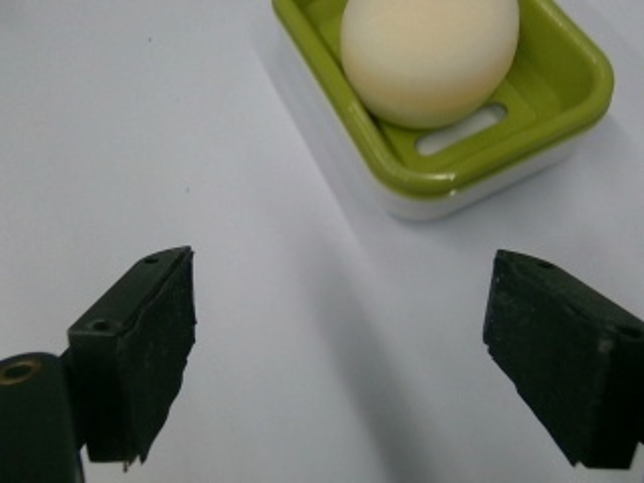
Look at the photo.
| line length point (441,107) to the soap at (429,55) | 0.020 m |
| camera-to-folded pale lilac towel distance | folded pale lilac towel not found |
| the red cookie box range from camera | no red cookie box in this image |
